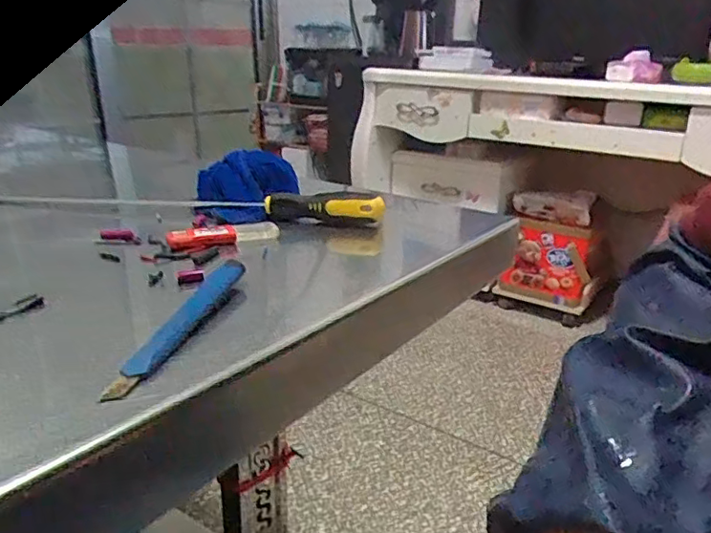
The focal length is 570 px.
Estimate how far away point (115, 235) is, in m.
0.438
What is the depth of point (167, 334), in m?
0.298
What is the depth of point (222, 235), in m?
0.437
